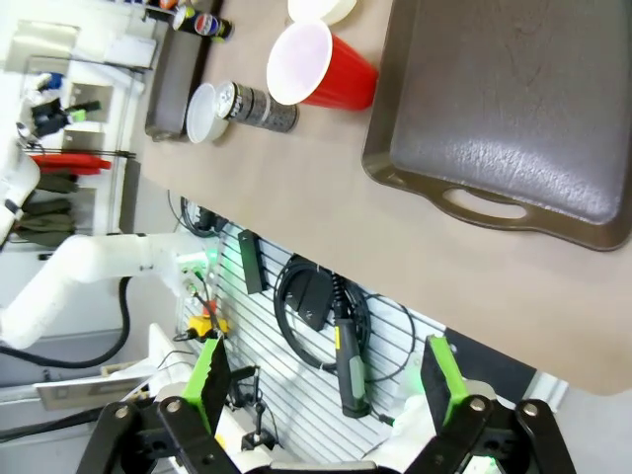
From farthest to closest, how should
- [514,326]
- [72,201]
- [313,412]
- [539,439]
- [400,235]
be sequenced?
1. [72,201]
2. [313,412]
3. [400,235]
4. [514,326]
5. [539,439]

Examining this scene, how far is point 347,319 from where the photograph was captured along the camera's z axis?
0.577 m

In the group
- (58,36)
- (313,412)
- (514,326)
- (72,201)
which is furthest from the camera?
(72,201)

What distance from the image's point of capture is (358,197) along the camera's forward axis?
42.7 cm

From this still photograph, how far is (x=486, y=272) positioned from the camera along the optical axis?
0.323 m

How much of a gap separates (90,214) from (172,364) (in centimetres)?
358.8

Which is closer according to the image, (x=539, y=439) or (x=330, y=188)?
(x=539, y=439)

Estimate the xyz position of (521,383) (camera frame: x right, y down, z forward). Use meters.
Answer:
(0.270, 0.187, 0.405)

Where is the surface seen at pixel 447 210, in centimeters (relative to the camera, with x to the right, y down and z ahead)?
(11.7, -3.1, 31.5)

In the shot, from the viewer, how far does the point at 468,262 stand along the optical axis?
33.6cm

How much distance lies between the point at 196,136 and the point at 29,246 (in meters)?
3.951

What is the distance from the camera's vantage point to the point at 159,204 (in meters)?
3.224

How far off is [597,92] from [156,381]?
1.206 metres

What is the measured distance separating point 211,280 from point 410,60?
767 mm

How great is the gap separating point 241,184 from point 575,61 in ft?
1.708

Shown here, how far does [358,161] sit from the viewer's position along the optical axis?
16.74 inches

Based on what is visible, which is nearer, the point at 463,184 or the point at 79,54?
the point at 463,184

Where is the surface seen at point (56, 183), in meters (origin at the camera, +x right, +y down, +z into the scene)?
(-2.882, -0.673, 3.130)

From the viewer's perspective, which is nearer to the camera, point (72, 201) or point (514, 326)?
point (514, 326)

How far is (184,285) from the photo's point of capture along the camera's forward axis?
0.924 m

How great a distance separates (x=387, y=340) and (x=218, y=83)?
0.583 m

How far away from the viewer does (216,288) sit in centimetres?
94.6

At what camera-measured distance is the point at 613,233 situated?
8.82 inches
